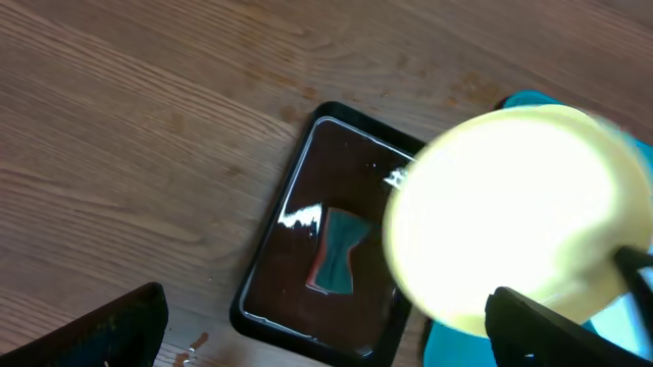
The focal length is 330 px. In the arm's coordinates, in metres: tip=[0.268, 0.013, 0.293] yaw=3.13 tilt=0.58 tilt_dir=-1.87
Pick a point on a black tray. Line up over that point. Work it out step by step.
Black tray: pixel (252, 325)
Going straight down, the gripper lands at: (278, 237)
Error right in the image ≈ -0.027 m
Error up in the image ≈ -0.098 m
Image right, in the arm's axes = (cos(yaw), sin(yaw)) = (cos(3.13), sin(3.13)) = (-1.000, 0.012)
Image up, in the arm's axes = (-sin(yaw), cos(yaw)) = (-0.012, -1.000)
Move = error right × image right + error up × image up = -0.027 × (-1.000, 0.012) + (-0.098) × (-0.012, -1.000) = (0.028, 0.098) m
New position = tip + move = (0.268, 0.013) + (0.028, 0.098) = (0.296, 0.111) m
Length of the move = √(0.028² + 0.098²) = 0.102 m
Lined up to begin with (within 0.02 m)? 0.102 ≥ 0.02, so no
